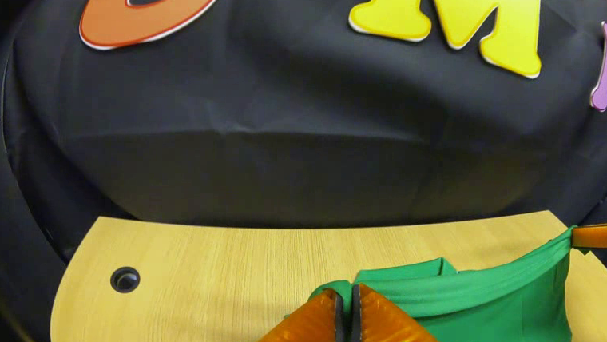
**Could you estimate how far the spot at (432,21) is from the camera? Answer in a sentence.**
The spot at (432,21) lies at roughly 247 mm from the camera.

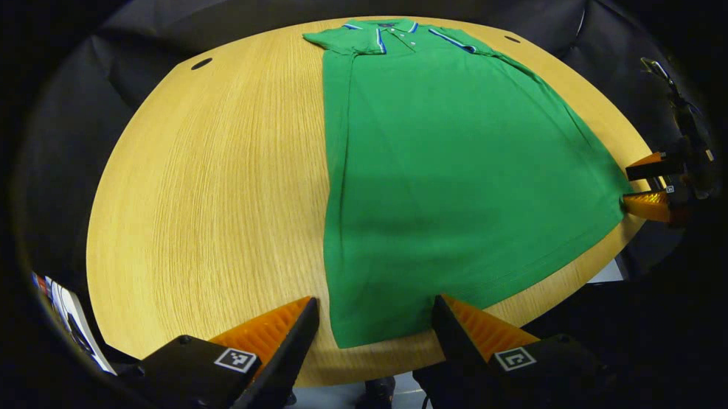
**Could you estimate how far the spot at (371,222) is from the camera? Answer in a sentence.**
The spot at (371,222) lies at roughly 154 mm from the camera.

